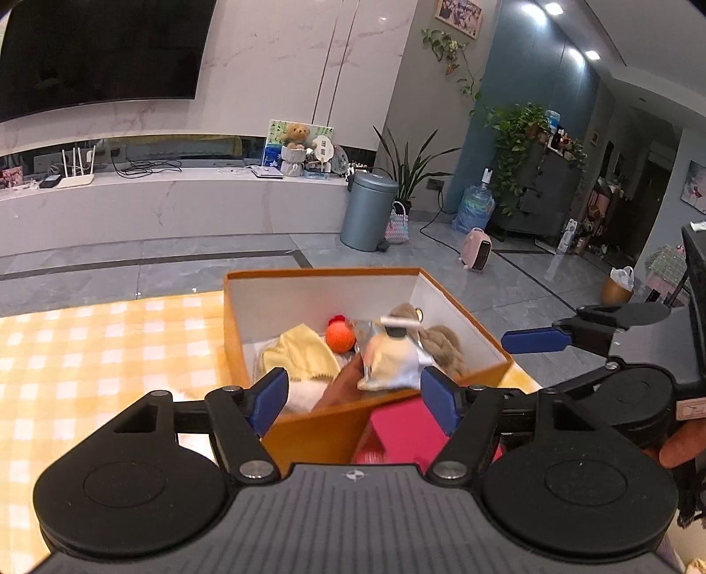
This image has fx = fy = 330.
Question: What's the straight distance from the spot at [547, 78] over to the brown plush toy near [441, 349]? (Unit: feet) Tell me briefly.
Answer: Going straight from the spot at [547, 78] to the brown plush toy near [441, 349] covers 10.5 ft.

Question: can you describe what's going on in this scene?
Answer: a gripper is facing an open box of soft-looking items on a table, and someone's hand is reaching into the box. behind it is a tiled living room with a big screen on a marble wall. there are also some green plants and a blue-grey wall further back.

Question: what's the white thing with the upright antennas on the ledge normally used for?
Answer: it's a router, used to provide a wi-fi connection.

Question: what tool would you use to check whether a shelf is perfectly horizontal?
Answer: a spirit level

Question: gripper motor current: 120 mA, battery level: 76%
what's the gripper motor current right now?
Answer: 120 mA

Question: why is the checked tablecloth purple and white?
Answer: it's not purple, it's yellow and white

